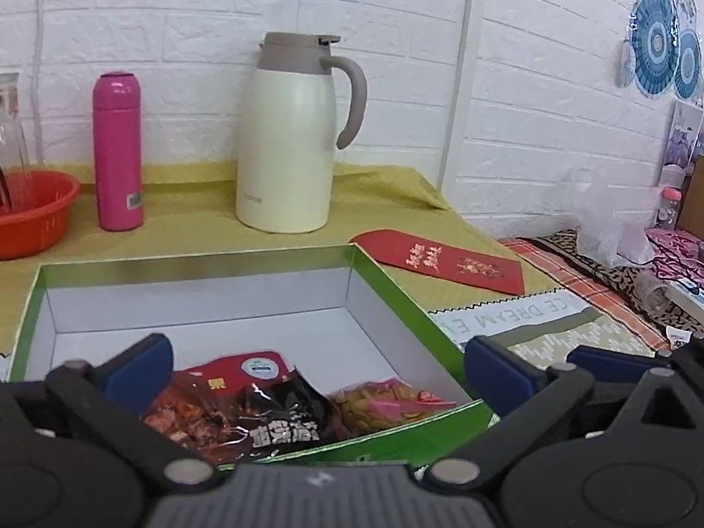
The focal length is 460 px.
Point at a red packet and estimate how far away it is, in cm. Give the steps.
Pixel: (413, 253)
Edge pixels: (352, 238), (523, 280)
Apparent span = √((523 - 352)² + (280 - 238)²) = 176 px
Real span ≈ 22.8 cm
Distance = focal length · real span / apparent span = 460 · 22.8 / 176 = 59.6 cm
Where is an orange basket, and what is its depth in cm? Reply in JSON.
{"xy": [3, 237], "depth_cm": 40.9}
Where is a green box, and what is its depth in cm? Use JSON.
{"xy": [338, 319], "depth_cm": 41.8}
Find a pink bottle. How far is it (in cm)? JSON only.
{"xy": [118, 91], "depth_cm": 48.7}
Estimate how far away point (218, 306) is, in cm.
38.3
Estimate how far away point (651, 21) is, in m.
0.872
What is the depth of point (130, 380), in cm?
10.7
